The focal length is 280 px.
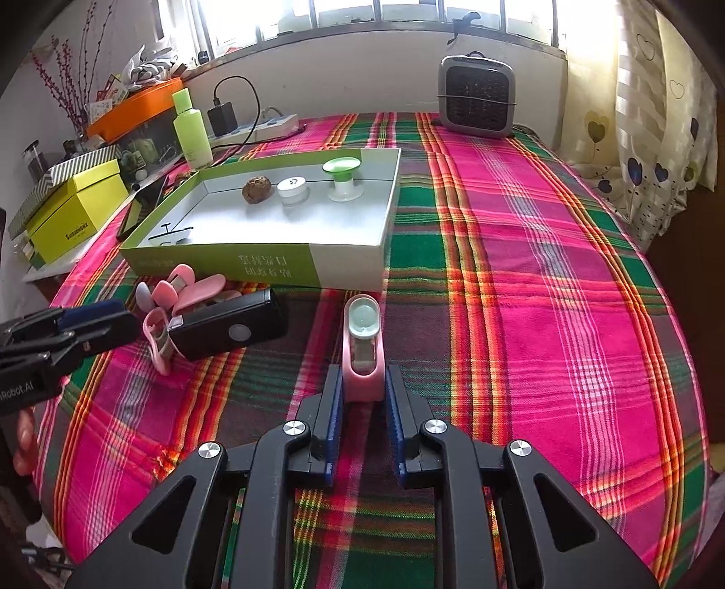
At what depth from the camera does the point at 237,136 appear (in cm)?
41.7

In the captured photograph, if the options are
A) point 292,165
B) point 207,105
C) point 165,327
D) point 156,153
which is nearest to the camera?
point 165,327

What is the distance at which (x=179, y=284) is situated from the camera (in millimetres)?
155

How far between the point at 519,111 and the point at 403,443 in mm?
718

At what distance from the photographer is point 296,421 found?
0.262 feet

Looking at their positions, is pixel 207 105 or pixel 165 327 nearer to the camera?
pixel 165 327

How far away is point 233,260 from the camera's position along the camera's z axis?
16.4cm

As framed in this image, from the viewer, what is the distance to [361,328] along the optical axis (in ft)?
0.407

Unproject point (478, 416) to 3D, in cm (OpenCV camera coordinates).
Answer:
(5.4, 5.1, 11.3)

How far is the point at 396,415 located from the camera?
0.277 feet

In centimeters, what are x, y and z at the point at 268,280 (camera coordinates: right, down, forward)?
(-6.0, -1.6, 17.5)

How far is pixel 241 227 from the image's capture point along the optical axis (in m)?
0.230

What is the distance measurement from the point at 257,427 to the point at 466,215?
0.676ft

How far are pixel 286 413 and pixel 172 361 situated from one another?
90 millimetres

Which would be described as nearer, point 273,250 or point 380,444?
point 380,444

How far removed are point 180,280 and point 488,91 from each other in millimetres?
439

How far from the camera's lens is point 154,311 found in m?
0.156

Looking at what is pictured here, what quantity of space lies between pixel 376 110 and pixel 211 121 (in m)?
0.363

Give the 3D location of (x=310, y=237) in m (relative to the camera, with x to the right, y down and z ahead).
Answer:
(-0.038, -0.051, 0.206)

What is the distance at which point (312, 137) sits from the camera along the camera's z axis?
385 millimetres

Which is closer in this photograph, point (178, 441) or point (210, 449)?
point (210, 449)

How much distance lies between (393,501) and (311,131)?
509 millimetres

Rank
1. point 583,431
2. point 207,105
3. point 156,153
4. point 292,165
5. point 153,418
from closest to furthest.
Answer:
point 583,431, point 153,418, point 292,165, point 156,153, point 207,105
